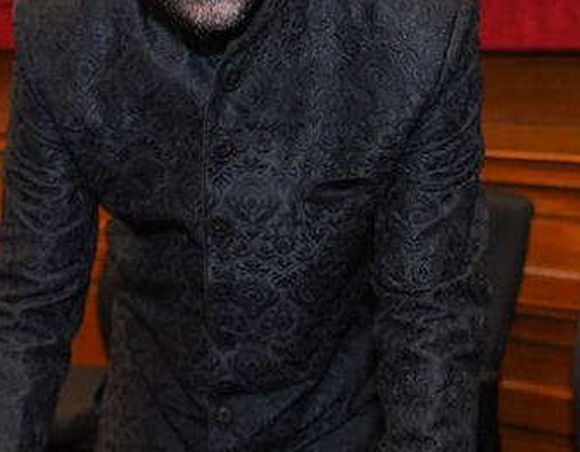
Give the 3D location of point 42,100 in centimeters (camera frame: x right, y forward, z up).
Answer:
(-25, 139, 13)

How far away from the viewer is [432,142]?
1.33m

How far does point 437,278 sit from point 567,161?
5.17 ft

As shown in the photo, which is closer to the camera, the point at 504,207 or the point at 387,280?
the point at 387,280

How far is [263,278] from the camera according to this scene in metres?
1.37

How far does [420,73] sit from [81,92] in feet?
1.12

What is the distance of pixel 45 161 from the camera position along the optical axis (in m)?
1.38

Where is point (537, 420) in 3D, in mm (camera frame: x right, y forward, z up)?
(512, 2876, -403)

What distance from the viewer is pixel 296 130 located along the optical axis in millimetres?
1354

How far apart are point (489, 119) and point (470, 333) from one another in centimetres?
174

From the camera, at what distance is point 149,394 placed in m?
1.58

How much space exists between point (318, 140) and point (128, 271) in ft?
0.99

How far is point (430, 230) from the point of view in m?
1.31

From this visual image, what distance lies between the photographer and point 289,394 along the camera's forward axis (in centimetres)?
146

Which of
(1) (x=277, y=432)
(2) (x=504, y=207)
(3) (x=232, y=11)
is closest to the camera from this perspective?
(3) (x=232, y=11)

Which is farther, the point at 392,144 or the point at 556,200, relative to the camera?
the point at 556,200

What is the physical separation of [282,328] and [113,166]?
0.24 m

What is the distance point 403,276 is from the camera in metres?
1.31

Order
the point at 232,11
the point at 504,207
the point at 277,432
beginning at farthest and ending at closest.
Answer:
the point at 504,207, the point at 277,432, the point at 232,11

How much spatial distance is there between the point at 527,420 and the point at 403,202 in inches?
65.2

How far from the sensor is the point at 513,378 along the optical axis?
292cm

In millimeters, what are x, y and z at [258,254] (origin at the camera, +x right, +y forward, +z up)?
(-32, 1362, -28)

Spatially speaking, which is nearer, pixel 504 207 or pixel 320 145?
pixel 320 145
